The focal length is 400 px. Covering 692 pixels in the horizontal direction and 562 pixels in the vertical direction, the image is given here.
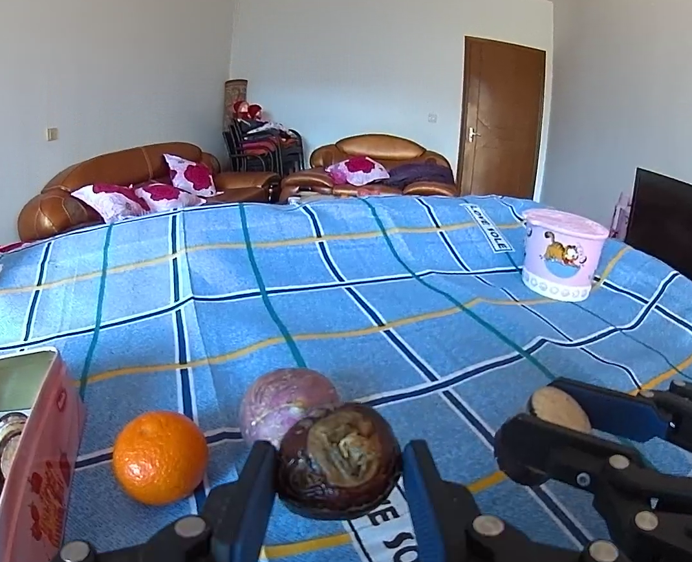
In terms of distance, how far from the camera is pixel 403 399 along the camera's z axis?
0.751 ft

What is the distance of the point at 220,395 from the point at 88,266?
24.5cm

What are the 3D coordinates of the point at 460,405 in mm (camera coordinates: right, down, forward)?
(70, 74, 225)

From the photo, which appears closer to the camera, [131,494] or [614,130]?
[131,494]

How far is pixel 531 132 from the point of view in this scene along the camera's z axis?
384.5cm

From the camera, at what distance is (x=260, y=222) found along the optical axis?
0.432m

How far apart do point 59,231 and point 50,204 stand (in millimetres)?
207

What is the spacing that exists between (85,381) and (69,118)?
2879 mm

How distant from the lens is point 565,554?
0.060 metres

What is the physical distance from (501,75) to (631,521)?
459.6 cm

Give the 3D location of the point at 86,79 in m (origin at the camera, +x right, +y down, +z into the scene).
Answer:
(-1.855, -1.591, 2.184)

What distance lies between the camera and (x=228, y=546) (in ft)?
0.210

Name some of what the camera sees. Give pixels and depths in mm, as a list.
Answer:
- tin [26,478]: 110 mm
- tub [560,261]: 378 mm
- round fruit [285,403]: 161 mm
- wrinkled fruit [339,468]: 101 mm
- capped fruit [557,407]: 136 mm
- tabletop [415,310]: 335 mm

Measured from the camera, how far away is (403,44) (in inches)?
146.28

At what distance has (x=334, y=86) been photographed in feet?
13.079

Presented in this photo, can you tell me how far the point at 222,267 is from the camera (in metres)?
0.365

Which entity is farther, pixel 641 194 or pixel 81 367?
pixel 641 194

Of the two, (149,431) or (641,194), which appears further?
(641,194)
